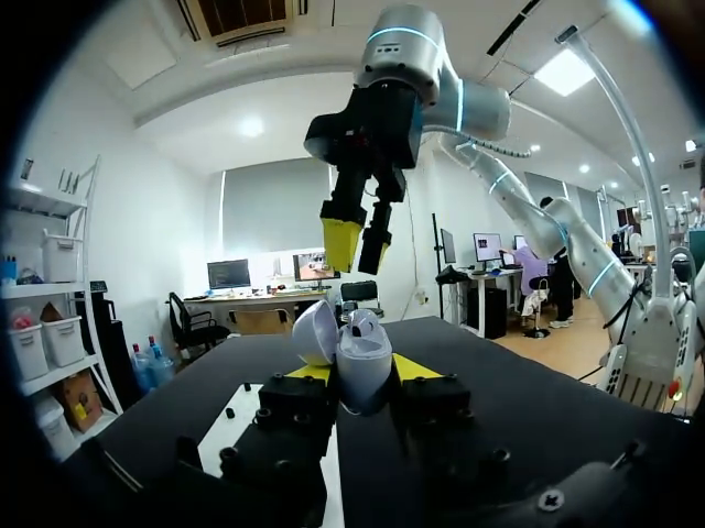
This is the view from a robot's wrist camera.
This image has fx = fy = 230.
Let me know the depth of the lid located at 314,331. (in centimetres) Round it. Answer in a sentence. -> The z-distance from the camera to the lid located at 314,331 is 10 centimetres.
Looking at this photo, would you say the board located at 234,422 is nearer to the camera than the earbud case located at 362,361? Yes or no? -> no
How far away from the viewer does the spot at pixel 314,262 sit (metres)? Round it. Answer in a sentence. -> The depth of the spot at pixel 314,262 is 2.49 metres.
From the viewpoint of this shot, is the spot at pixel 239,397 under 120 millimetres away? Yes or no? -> no
